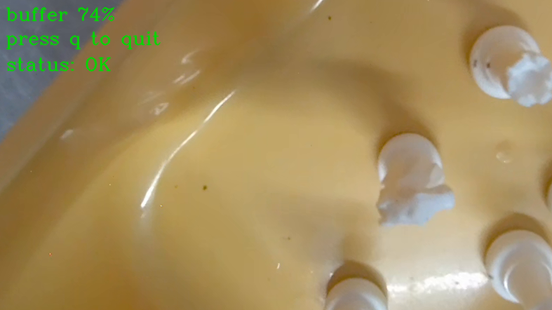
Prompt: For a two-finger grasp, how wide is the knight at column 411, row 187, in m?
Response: ~0.018 meters.

